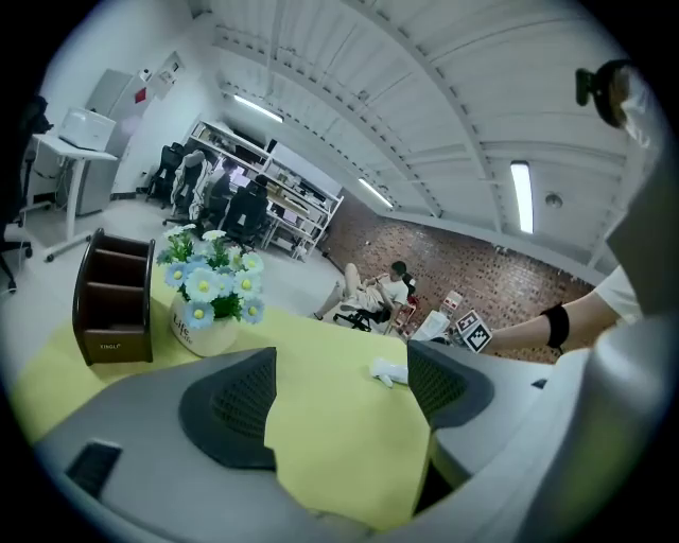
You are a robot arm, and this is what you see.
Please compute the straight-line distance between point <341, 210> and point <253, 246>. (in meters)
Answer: 5.127
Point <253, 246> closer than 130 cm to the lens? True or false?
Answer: false
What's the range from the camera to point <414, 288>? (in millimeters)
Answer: 1921
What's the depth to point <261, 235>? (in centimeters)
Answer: 314.2
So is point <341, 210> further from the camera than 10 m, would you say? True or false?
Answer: false
